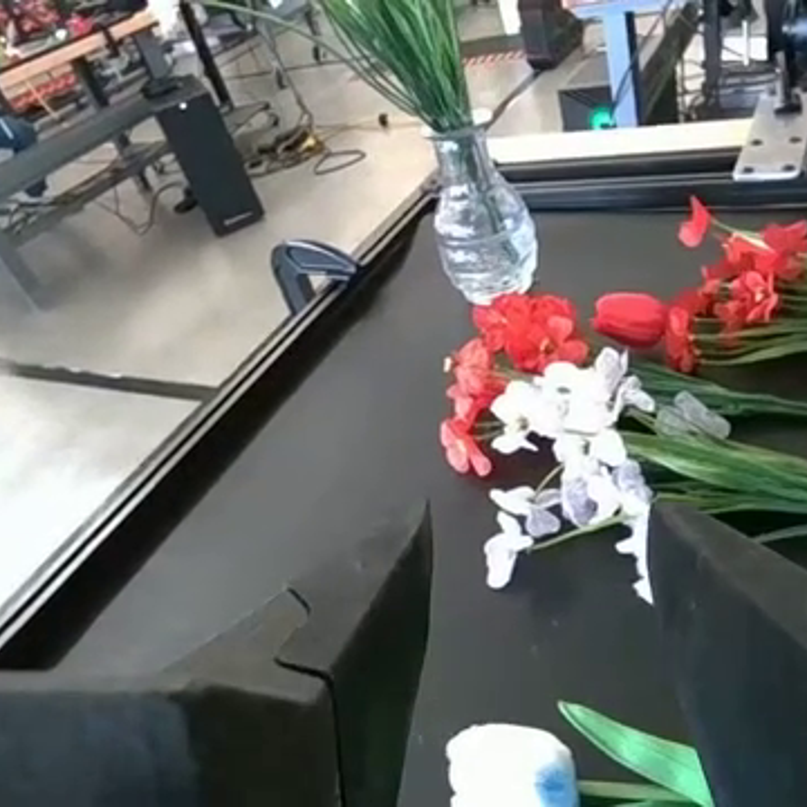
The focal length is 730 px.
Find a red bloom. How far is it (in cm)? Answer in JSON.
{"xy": [456, 433], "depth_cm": 39.9}
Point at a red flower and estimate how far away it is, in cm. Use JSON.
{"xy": [628, 321], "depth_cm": 43.7}
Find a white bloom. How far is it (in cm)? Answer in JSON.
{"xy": [509, 763], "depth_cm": 24.0}
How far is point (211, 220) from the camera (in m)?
3.37
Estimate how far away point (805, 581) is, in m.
0.08
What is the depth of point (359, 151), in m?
3.77
